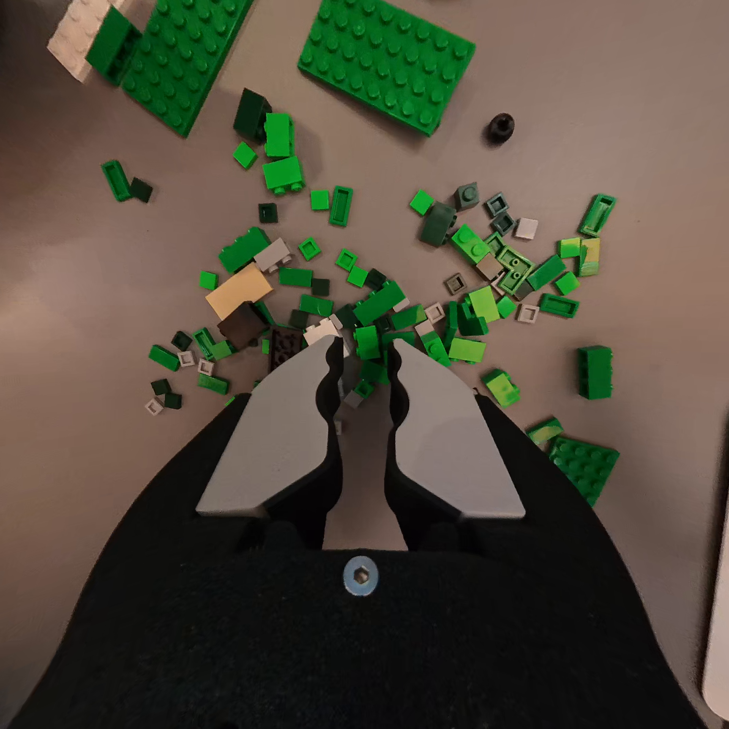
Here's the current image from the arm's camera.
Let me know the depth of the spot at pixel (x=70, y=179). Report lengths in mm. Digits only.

149

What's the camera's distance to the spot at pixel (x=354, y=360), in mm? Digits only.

158

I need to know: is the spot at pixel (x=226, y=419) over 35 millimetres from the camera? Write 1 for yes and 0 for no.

1

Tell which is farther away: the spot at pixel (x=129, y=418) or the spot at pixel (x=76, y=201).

spot at pixel (x=129, y=418)

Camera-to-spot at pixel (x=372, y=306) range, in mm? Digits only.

143

